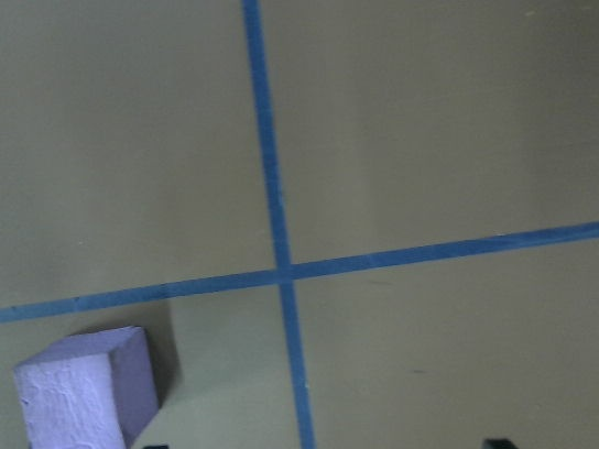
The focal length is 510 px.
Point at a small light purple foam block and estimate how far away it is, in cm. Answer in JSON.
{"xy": [87, 393], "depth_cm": 27.0}
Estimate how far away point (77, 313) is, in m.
0.34
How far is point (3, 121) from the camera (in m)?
0.32
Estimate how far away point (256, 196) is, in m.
0.32
